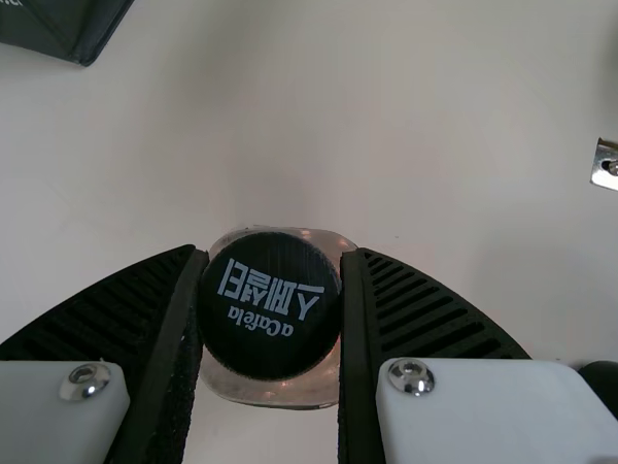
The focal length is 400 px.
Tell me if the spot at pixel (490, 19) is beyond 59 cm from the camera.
nope
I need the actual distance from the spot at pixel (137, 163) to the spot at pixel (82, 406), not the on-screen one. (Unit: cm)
Roughly 29.0 cm in a straight line.
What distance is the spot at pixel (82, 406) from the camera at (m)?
Somewhere near 0.063 m.
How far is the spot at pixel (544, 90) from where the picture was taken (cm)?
Approximately 31.7 cm.
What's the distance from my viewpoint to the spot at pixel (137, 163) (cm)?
It's roughly 32.1 cm from the lens.
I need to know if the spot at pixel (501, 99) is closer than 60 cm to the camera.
yep
